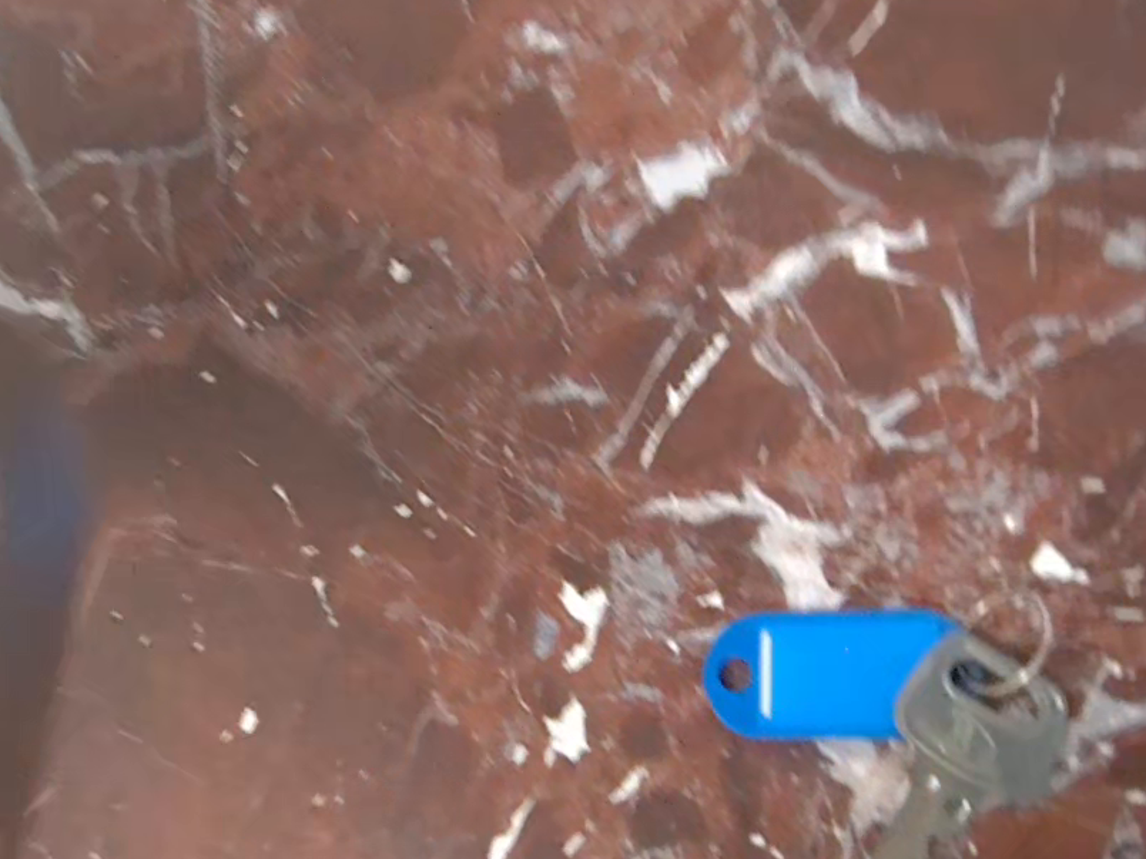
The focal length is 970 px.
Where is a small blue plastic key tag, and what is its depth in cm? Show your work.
Location: (804, 674)
Endpoints: (704, 677), (912, 674)
Size in the image = √((912 - 704)² + (677 - 674)²) = 208 px
Physical size ≈ 3.8 cm
Depth = focal length · physical size / size in the image = 970 · 3.8 / 208 = 17.7 cm
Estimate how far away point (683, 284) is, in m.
0.219
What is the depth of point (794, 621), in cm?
18.0
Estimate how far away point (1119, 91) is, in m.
0.191
